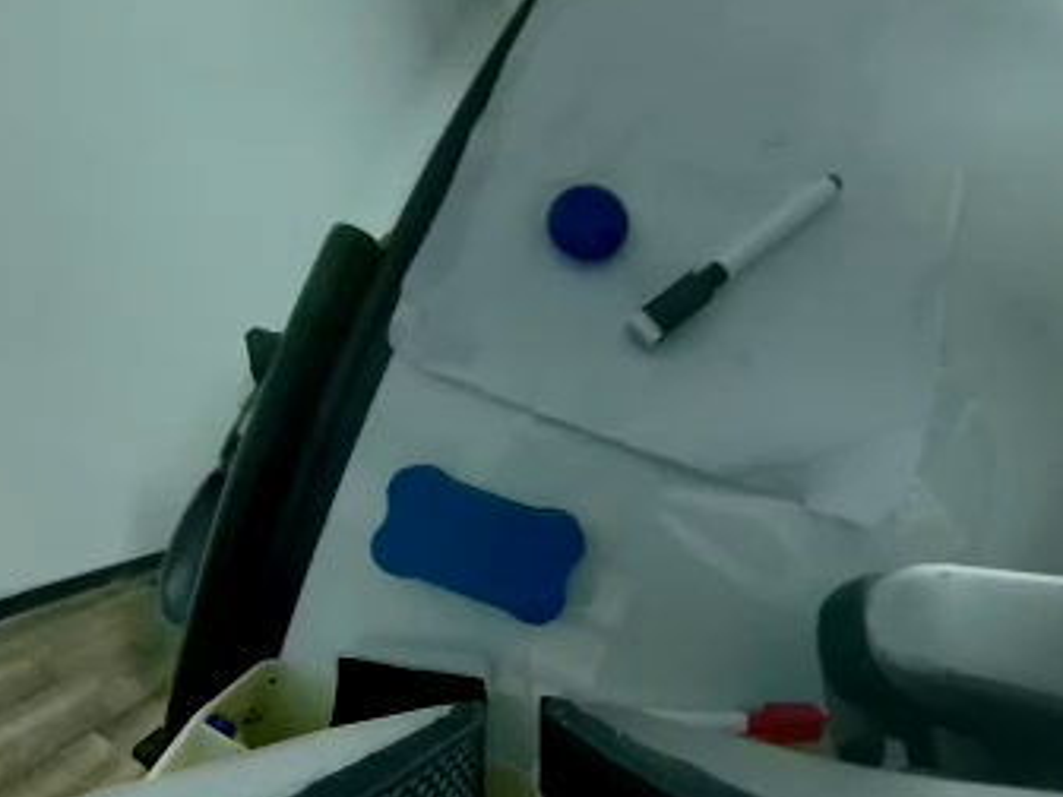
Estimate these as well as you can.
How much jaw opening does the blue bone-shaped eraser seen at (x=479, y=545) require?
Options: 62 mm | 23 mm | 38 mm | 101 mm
38 mm
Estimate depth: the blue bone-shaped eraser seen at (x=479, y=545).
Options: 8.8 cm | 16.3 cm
16.3 cm
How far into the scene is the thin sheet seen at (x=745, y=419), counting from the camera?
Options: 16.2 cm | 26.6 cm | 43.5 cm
16.2 cm
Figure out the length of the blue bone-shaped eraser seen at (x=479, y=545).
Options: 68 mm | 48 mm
68 mm
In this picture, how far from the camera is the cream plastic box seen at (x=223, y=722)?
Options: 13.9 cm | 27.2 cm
13.9 cm
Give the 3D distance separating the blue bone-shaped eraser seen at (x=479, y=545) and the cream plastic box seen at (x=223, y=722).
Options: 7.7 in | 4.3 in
4.3 in
